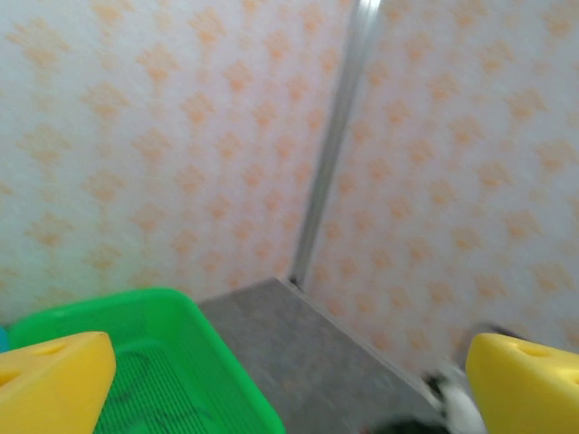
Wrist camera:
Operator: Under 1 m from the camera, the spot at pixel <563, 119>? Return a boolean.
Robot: true
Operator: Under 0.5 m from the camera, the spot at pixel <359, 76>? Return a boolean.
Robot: false
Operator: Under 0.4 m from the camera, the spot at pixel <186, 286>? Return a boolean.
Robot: false
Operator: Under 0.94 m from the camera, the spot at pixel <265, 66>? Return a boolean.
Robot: true
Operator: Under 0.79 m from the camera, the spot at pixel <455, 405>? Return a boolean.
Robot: true
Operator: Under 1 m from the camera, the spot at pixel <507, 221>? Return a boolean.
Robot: true
